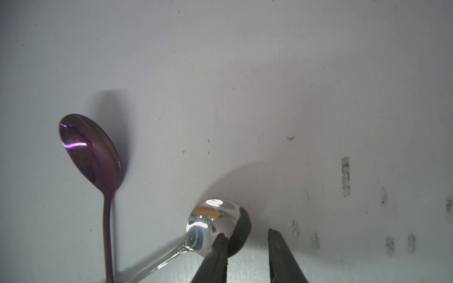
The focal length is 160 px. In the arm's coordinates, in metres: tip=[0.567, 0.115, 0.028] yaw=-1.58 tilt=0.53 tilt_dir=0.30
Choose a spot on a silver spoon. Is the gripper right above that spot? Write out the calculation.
Silver spoon: at (217, 216)
Spot straight below the gripper: (242, 238)
Gap right in the picture ≈ -0.013 m
Gap up in the picture ≈ 0.013 m
Picture right, in the arm's axes = (cos(yaw), sin(yaw)) = (cos(-1.58), sin(-1.58)) = (-0.009, -1.000)
Picture up, in the arm's axes = (-sin(yaw), cos(yaw)) = (1.000, -0.009)
Move = gap right × picture right + gap up × picture up = -0.013 × (-0.009, -1.000) + 0.013 × (1.000, -0.009) = (0.013, 0.013) m
Target = tip + move = (0.567, 0.115) + (0.013, 0.013) = (0.580, 0.128) m
Distance to move = √(0.013² + 0.013²) = 0.018 m
Lined up (within 0.02 m)? 0.018 < 0.02, so yes
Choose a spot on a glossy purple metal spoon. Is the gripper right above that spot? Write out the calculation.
Glossy purple metal spoon: at (87, 143)
Spot straight below the gripper: (242, 238)
Gap right in the picture ≈ -0.101 m
Gap up in the picture ≈ 0.053 m
Picture right, in the arm's axes = (cos(yaw), sin(yaw)) = (cos(-1.58), sin(-1.58)) = (-0.009, -1.000)
Picture up, in the arm's axes = (-sin(yaw), cos(yaw)) = (1.000, -0.009)
Move = gap right × picture right + gap up × picture up = -0.101 × (-0.009, -1.000) + 0.053 × (1.000, -0.009) = (0.054, 0.101) m
Target = tip + move = (0.567, 0.115) + (0.054, 0.101) = (0.621, 0.216) m
Distance to move = √(0.054² + 0.101²) = 0.115 m
Lined up (within 0.02 m)? 0.115 ≥ 0.02, so no
